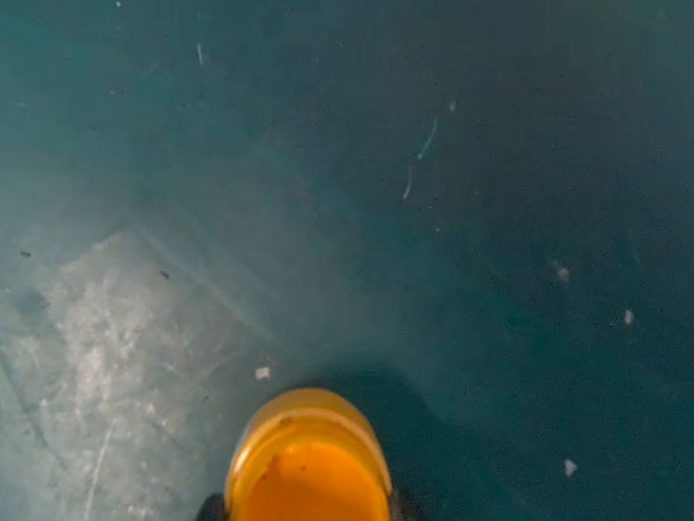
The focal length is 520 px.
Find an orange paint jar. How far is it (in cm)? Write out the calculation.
Location: (309, 473)
Edges: (230, 517), (389, 517)
Apparent span = 389 − 230 = 159 px
True span ≈ 2.6 cm
Distance = focal length × true span ÷ apparent span = 520 × 2.6 ÷ 159 = 8.5 cm
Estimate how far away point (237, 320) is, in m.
0.123
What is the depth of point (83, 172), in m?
0.126
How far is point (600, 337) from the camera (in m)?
0.121
